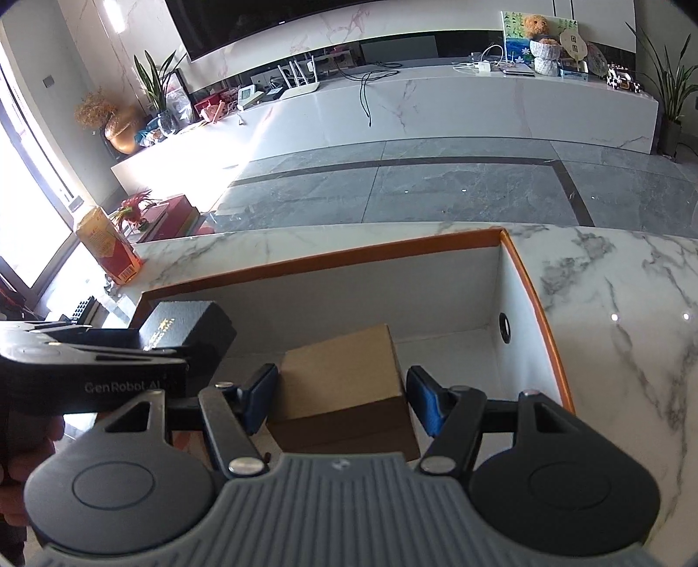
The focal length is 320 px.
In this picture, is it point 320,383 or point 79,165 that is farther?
point 79,165

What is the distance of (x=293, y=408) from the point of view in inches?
4.52

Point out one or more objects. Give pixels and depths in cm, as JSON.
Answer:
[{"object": "brown box", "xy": [345, 383], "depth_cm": 11.9}]

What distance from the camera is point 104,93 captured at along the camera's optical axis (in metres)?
1.559

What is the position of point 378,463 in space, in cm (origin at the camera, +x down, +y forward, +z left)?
(3.2, 5.6, -0.7)

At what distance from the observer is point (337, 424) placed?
0.362 ft

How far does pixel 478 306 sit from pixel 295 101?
1.446 m

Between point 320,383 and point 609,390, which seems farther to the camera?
point 609,390

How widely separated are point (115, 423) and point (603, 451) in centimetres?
11.6

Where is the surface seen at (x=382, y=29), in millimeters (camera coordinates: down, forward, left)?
(-1240, 1149, -183)

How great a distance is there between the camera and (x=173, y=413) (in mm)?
80

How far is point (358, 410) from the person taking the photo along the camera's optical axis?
0.354 feet

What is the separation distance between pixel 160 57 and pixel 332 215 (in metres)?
1.603

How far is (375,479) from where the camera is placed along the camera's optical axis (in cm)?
5.2

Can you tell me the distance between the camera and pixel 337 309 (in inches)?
9.93

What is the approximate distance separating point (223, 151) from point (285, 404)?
5.986 ft

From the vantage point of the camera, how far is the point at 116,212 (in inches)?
28.06

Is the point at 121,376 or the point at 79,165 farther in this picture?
the point at 79,165
